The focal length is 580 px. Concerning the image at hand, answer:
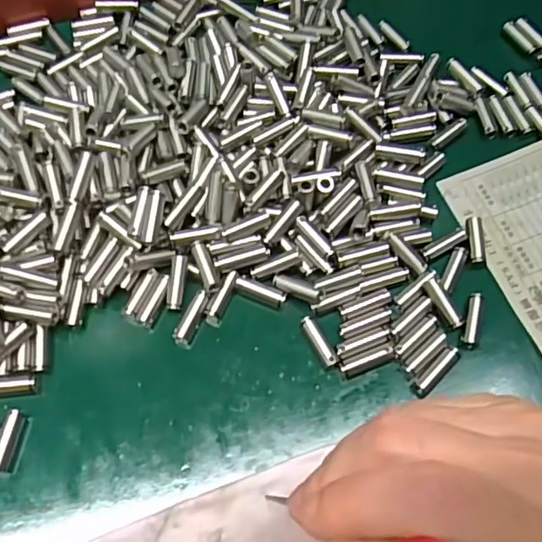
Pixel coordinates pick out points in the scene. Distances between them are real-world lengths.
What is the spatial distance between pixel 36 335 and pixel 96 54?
0.545 ft

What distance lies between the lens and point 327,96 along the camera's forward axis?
301mm

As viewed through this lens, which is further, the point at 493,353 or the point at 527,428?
the point at 493,353

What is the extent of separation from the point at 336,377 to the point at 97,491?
4.36 inches

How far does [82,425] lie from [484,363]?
178 millimetres

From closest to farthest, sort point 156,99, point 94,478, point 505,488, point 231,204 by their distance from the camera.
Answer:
point 505,488
point 94,478
point 231,204
point 156,99

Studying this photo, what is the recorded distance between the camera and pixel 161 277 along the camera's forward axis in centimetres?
27.1

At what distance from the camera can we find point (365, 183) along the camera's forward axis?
0.281m

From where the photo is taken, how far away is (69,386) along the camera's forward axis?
0.842 feet

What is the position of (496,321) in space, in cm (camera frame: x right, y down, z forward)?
(10.3, 2.3, 26.3)

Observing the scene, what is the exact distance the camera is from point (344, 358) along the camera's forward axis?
251 millimetres

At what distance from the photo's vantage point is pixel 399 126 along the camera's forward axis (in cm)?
30.2

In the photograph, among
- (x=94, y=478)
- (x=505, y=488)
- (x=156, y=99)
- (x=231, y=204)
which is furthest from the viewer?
(x=156, y=99)

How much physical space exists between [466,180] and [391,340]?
0.098 m

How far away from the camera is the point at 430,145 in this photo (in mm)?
297

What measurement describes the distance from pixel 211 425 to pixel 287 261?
8.0 cm

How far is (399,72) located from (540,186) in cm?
9.8

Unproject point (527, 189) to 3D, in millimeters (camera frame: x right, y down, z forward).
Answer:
(129, -41, 289)

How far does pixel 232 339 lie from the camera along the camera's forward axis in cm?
26.3

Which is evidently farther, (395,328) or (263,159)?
(263,159)

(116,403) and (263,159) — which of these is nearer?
(116,403)

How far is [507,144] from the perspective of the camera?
0.989 feet

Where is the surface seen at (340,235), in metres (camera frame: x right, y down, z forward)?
(0.033, -0.017, 0.272)
